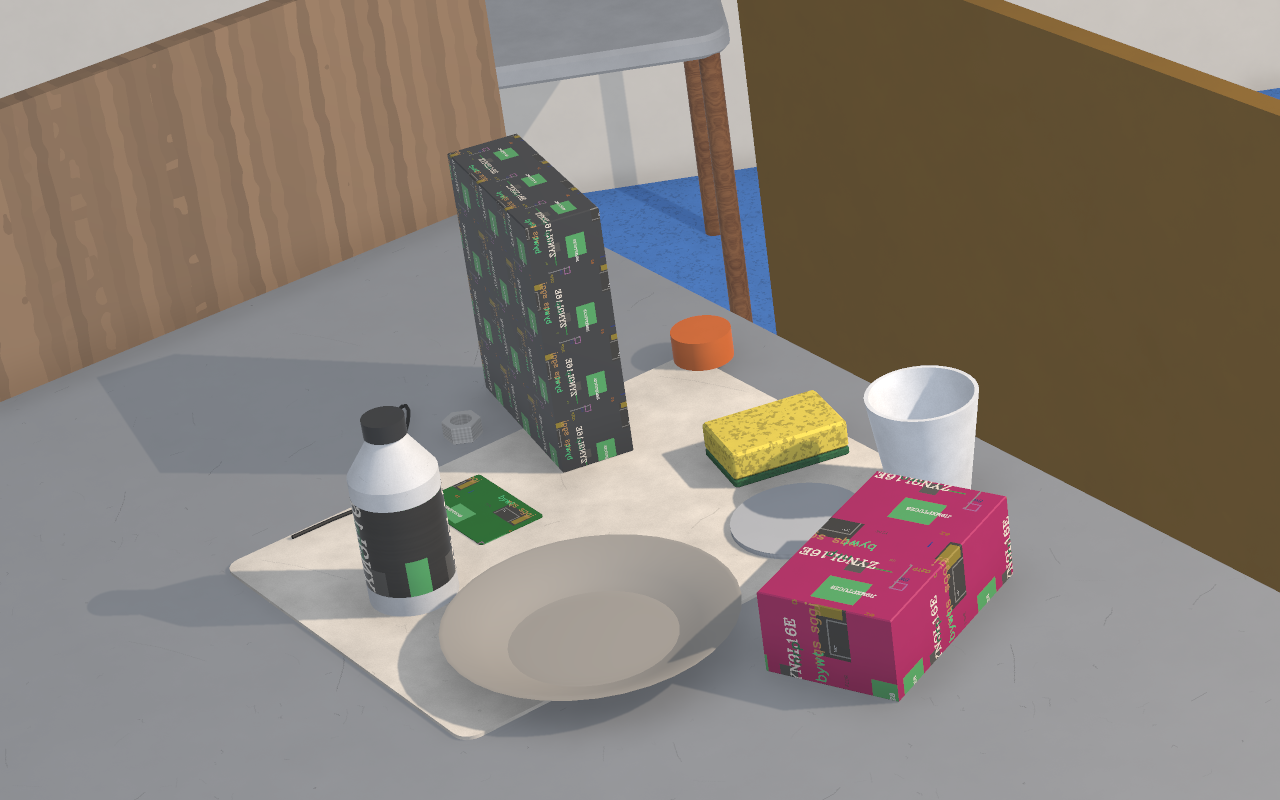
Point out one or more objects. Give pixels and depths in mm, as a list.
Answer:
- coaster (785, 517): 2341 mm
- card (485, 510): 2407 mm

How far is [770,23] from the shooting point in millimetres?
2955

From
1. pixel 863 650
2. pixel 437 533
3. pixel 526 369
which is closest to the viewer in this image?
pixel 863 650

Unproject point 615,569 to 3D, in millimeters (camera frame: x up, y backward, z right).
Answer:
(-115, -2296, -17)

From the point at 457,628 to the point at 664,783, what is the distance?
21.9 cm

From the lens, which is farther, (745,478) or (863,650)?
(745,478)

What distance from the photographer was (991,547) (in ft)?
7.272

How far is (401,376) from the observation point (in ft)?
8.567

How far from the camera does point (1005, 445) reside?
2900 mm

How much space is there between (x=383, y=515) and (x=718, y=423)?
286mm

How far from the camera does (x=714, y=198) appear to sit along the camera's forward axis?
4746 millimetres

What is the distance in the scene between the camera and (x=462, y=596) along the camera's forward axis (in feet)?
7.444

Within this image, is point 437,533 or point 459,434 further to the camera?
point 459,434

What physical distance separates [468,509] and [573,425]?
0.097m

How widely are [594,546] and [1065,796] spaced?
1.390 feet

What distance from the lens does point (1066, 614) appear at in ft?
7.225

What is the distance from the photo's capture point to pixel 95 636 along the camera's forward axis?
233.0 centimetres

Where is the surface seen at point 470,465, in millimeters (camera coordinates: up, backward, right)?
(-48, -2469, -124)
